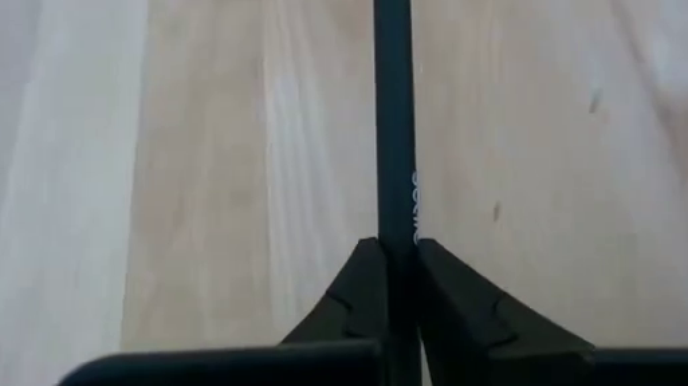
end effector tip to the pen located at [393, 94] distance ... 4.0 cm
